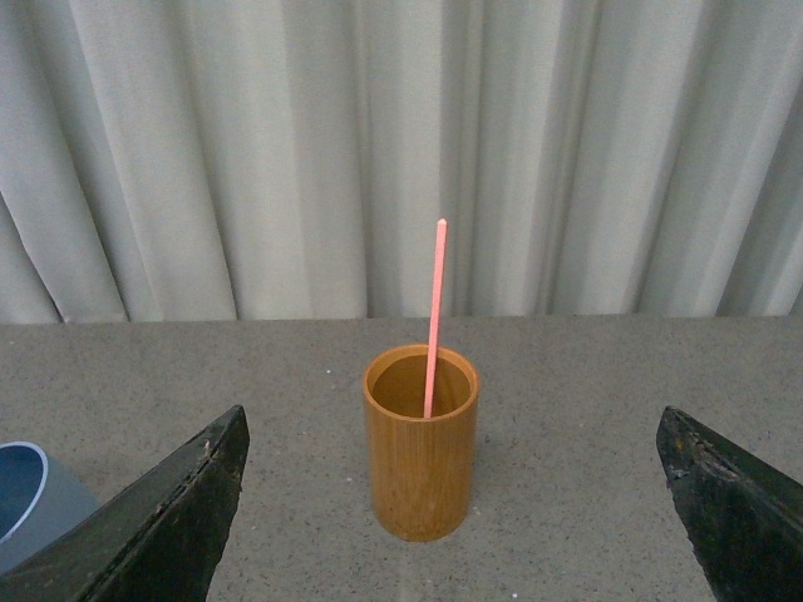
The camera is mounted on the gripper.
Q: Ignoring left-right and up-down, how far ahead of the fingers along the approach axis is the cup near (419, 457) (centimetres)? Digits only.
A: 15.6
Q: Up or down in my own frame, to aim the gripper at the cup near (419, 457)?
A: down
